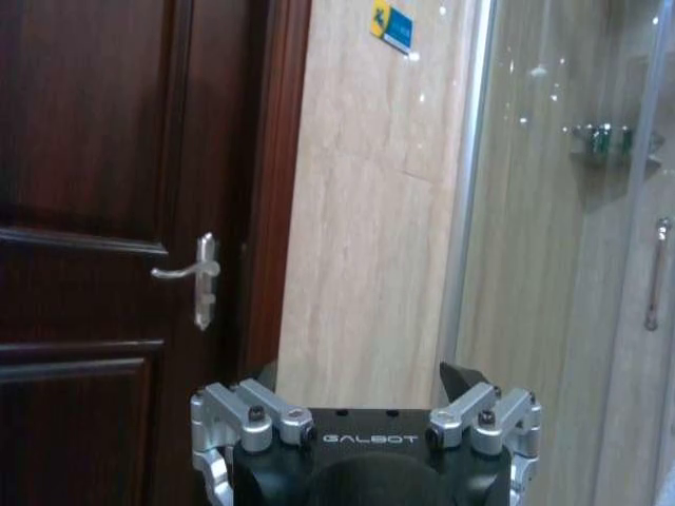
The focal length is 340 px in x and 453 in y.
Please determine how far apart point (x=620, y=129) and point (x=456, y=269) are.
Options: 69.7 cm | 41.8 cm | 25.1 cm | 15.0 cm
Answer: 41.8 cm
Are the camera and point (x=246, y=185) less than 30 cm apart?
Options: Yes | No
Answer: No
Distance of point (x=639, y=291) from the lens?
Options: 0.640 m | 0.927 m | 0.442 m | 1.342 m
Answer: 0.640 m
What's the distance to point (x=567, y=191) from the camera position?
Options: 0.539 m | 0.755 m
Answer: 0.755 m
